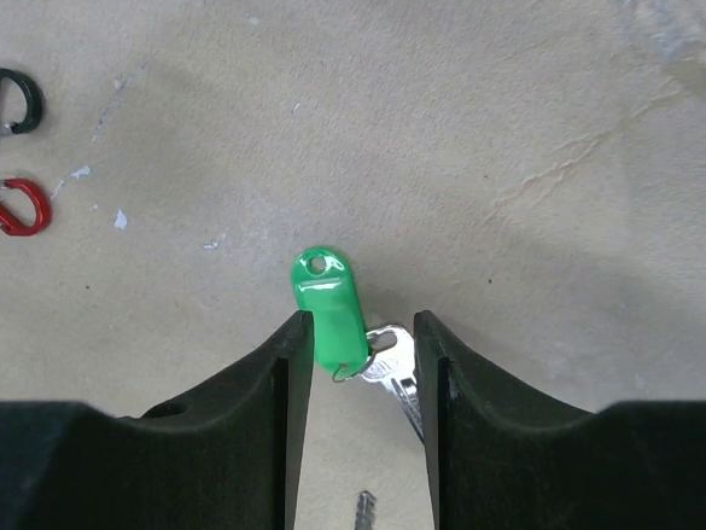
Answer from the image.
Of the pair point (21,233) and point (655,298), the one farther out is point (21,233).
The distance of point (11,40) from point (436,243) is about 161 mm.
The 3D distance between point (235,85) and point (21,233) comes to 106 mm.
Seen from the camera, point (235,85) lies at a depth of 153 mm.
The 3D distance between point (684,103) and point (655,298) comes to 58 mm.
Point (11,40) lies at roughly 166 mm from the camera.
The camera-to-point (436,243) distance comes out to 155 mm.
